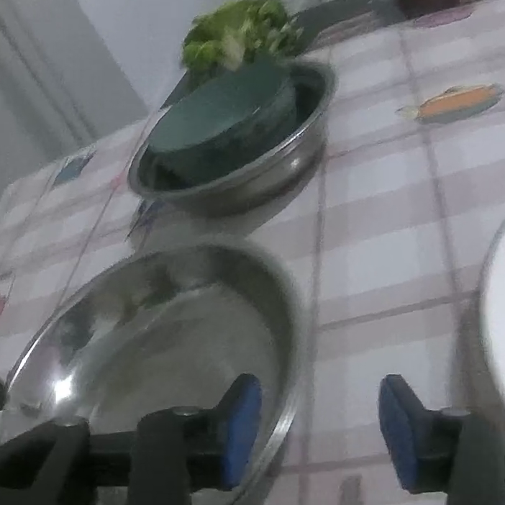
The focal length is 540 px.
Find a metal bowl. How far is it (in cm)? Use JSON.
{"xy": [171, 324], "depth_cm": 30.4}
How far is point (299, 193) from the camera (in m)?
0.36
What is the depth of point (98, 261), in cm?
41.6
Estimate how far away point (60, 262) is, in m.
0.44
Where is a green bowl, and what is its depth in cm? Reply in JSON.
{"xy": [223, 139], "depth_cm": 34.3}
